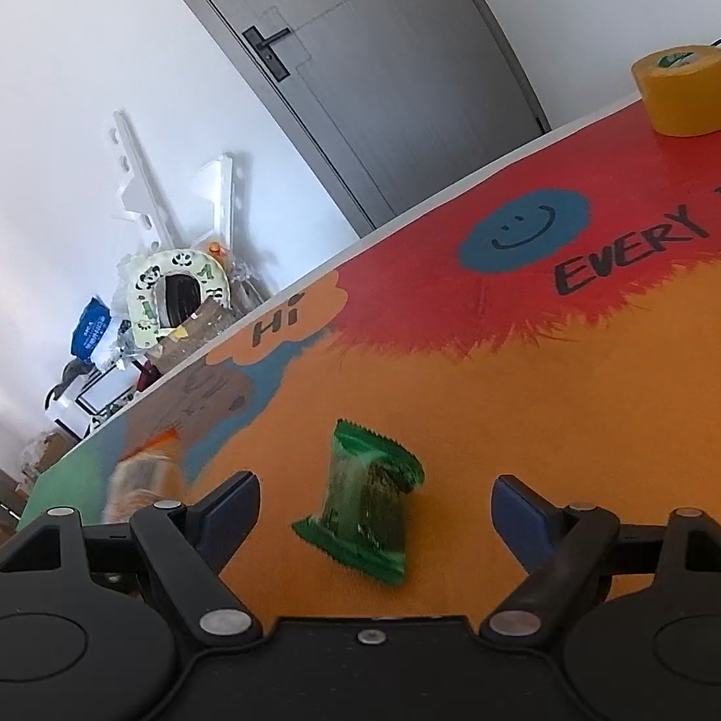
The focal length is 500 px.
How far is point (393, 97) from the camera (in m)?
1.557
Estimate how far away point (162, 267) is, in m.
1.476
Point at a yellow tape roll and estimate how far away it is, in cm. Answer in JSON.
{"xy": [685, 90], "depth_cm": 24.7}
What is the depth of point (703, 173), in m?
0.236
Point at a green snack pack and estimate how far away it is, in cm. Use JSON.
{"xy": [368, 502], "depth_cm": 18.0}
